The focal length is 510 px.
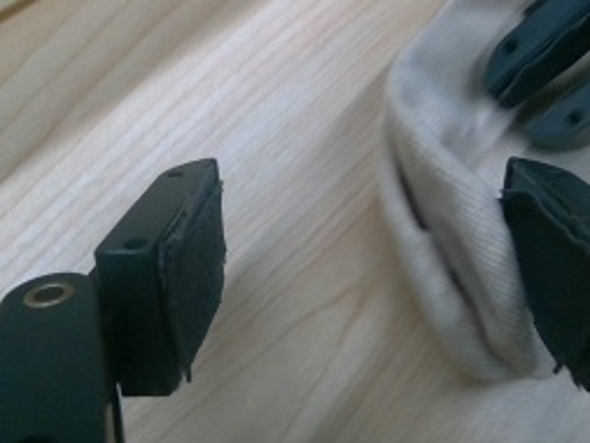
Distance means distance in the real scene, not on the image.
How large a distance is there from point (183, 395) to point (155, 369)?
0.03 meters

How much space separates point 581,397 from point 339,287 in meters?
0.06

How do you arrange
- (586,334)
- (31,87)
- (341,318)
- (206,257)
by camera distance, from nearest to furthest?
(586,334)
(206,257)
(341,318)
(31,87)

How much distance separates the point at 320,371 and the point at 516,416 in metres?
0.04

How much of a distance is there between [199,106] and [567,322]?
0.10 metres

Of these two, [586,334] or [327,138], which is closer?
[586,334]

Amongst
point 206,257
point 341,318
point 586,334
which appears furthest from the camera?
point 341,318

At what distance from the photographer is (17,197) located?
0.397 feet

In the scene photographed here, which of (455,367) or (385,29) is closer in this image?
(455,367)

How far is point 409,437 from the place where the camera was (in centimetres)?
10.4

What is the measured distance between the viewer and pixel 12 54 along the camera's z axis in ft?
0.45

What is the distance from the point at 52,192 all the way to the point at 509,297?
0.10 m

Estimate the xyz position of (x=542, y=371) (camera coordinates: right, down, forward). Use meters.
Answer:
(0.051, 0.031, 0.103)

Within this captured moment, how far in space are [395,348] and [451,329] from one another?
0.057 feet

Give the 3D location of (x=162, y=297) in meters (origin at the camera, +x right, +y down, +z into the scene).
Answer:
(-0.018, 0.011, 0.073)

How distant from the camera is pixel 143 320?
0.242 ft

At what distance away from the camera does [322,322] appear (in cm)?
11.2

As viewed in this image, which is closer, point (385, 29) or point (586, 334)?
point (586, 334)

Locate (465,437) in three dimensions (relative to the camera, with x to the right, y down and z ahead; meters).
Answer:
(0.035, 0.045, 0.104)

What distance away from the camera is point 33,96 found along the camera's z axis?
132 millimetres

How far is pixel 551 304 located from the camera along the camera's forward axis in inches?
3.05

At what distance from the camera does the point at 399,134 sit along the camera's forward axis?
9.6 centimetres

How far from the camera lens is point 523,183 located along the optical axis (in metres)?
0.09
